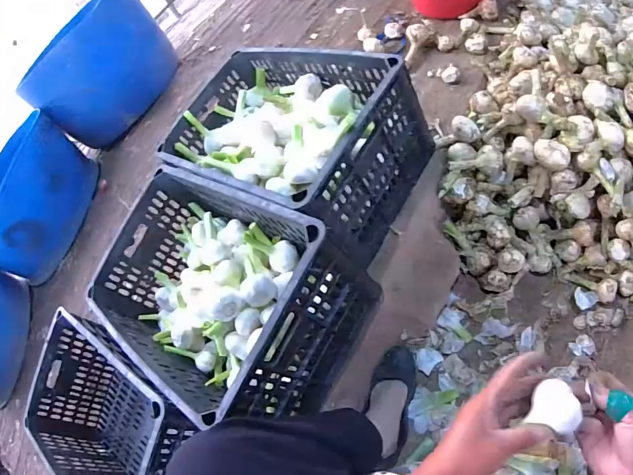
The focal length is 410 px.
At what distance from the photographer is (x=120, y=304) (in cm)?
72.4

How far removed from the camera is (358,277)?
61.6cm

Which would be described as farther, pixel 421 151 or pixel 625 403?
pixel 421 151

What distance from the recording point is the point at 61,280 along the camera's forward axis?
113.5 cm

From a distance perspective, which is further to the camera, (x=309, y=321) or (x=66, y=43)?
(x=66, y=43)

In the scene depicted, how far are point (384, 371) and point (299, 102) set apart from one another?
20.40 inches

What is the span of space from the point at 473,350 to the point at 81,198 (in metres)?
1.254

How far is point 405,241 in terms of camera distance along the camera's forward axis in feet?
2.323

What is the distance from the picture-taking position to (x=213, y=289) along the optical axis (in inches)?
24.92

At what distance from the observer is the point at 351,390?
674 millimetres

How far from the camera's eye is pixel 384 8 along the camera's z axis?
3.519ft

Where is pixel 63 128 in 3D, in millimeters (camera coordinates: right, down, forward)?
(-969, -423, 1305)

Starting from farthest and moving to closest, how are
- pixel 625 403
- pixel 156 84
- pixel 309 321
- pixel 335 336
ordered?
pixel 156 84 → pixel 335 336 → pixel 309 321 → pixel 625 403

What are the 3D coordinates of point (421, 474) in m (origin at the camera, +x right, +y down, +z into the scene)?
(0.080, 0.190, 0.282)

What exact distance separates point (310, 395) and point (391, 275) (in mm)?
252

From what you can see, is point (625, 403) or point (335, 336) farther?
point (335, 336)

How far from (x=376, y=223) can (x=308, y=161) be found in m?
0.171

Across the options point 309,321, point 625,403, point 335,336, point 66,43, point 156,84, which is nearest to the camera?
point 625,403

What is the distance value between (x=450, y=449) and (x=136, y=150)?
137.7cm

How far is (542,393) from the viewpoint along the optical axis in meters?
0.297

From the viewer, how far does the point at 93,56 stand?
1207mm

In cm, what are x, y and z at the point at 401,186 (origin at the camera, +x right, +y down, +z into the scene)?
(15.1, -9.3, 72.2)

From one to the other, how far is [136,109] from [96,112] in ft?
0.545
